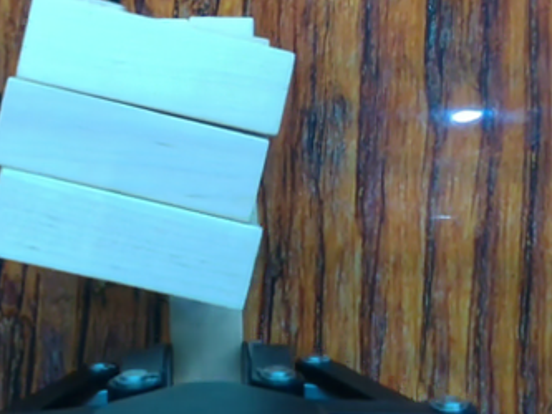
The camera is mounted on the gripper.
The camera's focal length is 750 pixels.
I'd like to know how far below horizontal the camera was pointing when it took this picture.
80°
